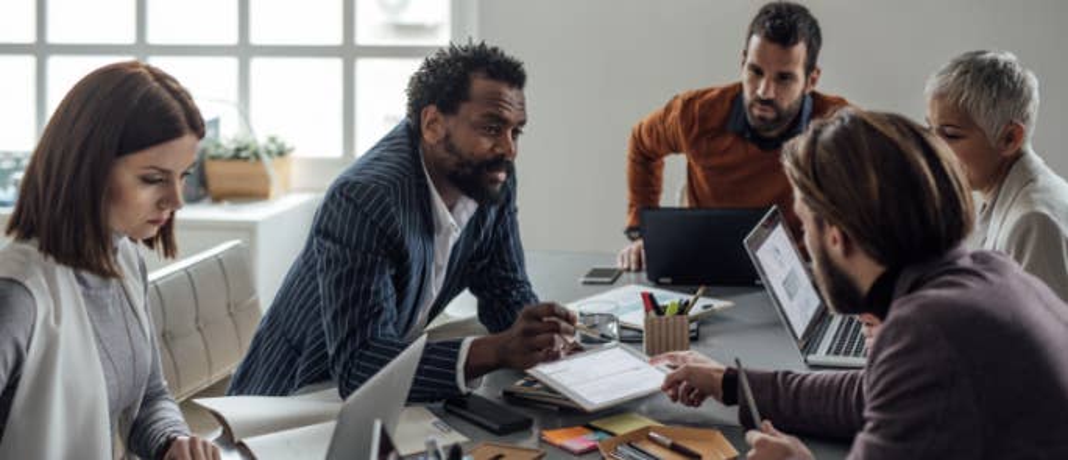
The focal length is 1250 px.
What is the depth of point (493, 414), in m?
1.974
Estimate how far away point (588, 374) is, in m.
2.115
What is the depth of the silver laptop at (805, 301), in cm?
255.4
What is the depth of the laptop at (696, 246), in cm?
298.6
